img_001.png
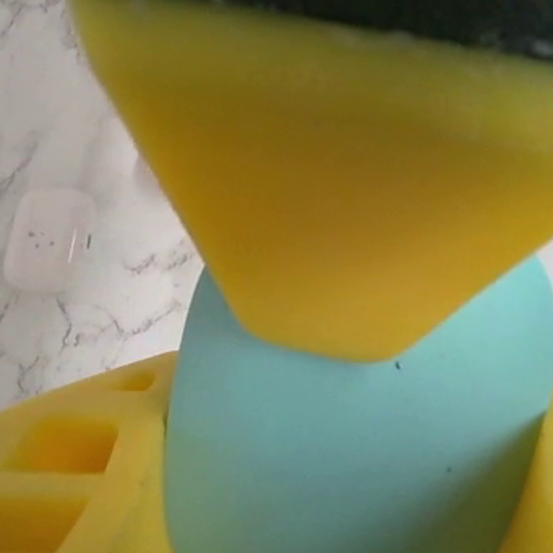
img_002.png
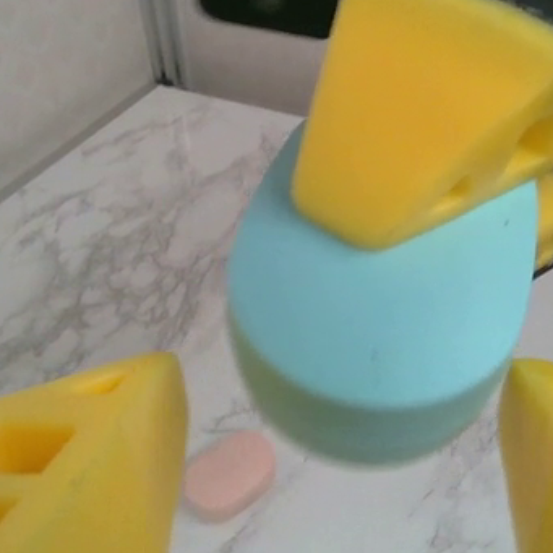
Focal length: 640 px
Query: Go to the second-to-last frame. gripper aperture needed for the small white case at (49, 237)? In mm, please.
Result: about 43 mm
